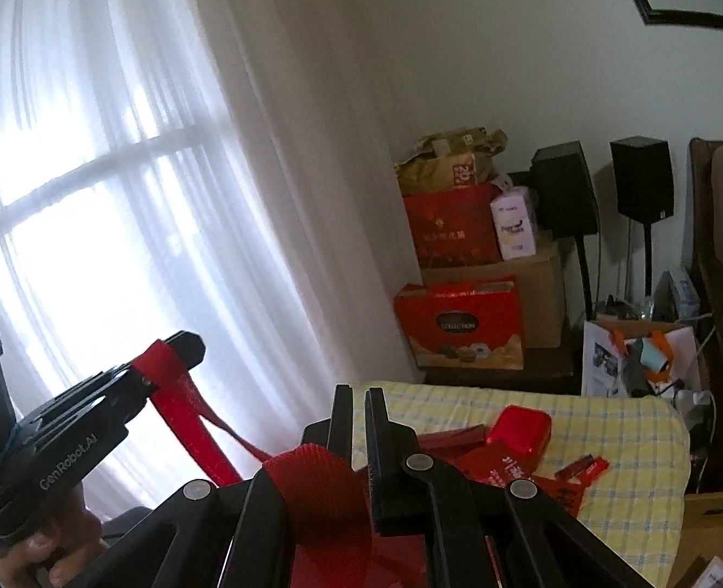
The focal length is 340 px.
<question>Report the depth value at the point at 238,140.
A. 20.7 inches B. 69.3 inches C. 37.9 inches D. 11.3 inches</question>
<answer>A. 20.7 inches</answer>
<question>Can you tell me whether the point at 536,269 or the point at 279,173 is closer to the camera?
A. the point at 279,173 B. the point at 536,269</question>
<answer>A. the point at 279,173</answer>
<question>In this picture, how far from the camera is the point at 625,462?
A. 16.7 inches B. 11.9 inches</question>
<answer>B. 11.9 inches</answer>
<question>What's the camera depth reading for the point at 559,199?
A. 14.8 inches B. 55.6 inches C. 28.6 inches</question>
<answer>C. 28.6 inches</answer>
<question>is the point at 614,258 closer than 20 inches to the camera
A. Yes B. No</question>
<answer>B. No</answer>
<question>Estimate the distance from the camera to the point at 111,152.
A. 3.3 inches B. 5.7 inches C. 17.1 inches D. 9.8 inches</question>
<answer>C. 17.1 inches</answer>
<question>Taking depth into account, what's the distance between the point at 614,258 and the point at 238,140?
A. 46.1 inches B. 12.1 inches C. 23.6 inches</question>
<answer>A. 46.1 inches</answer>
